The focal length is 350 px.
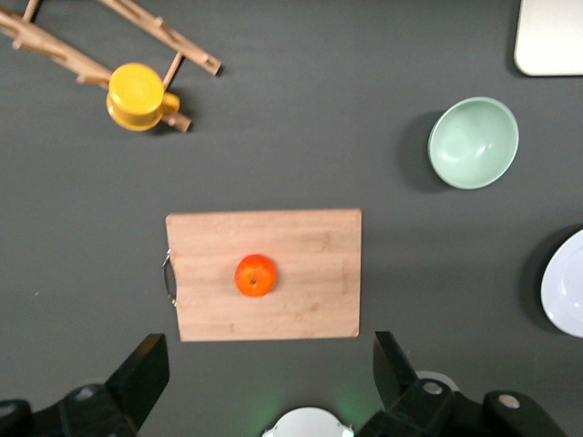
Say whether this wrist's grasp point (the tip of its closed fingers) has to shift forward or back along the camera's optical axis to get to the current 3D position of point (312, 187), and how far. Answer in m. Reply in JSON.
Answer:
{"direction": "forward", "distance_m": 0.434}

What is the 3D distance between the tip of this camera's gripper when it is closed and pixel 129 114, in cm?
42.4

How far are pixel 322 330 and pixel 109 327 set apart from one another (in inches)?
15.60

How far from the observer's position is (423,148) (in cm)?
58.5

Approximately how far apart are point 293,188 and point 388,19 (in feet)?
0.98

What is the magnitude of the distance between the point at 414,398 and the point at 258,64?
0.55m

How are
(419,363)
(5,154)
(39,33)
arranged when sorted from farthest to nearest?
(419,363)
(5,154)
(39,33)

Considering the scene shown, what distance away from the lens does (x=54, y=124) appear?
1.863ft

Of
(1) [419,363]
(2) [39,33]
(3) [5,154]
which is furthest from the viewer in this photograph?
(1) [419,363]

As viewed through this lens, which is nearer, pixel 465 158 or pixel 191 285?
pixel 465 158

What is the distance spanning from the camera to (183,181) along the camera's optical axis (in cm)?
59.3

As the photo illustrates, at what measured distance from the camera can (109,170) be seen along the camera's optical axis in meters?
0.59

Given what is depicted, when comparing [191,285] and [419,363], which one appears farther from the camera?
[419,363]

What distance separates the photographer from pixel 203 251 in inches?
24.08

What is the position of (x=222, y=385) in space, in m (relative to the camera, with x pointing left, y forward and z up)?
(0.140, 0.689, -0.320)

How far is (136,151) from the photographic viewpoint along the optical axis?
0.58 metres

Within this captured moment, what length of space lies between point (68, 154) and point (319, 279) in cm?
47.1

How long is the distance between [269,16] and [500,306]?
646 millimetres

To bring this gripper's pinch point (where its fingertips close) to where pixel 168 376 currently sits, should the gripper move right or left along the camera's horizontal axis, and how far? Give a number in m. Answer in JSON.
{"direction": "left", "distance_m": 0.044}

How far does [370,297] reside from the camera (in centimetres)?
64.7

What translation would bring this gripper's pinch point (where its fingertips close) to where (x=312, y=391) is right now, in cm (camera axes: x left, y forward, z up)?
(-4.7, 53.0, -27.3)

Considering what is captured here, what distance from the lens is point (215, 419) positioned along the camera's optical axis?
707mm

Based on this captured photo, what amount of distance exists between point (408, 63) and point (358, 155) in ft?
0.53

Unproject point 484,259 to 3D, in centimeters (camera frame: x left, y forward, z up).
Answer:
(-34.3, 63.3, -6.8)

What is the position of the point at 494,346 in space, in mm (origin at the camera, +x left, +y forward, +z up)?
(-386, 676, -240)

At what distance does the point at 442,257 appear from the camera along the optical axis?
0.63m

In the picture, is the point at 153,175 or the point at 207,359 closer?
the point at 153,175
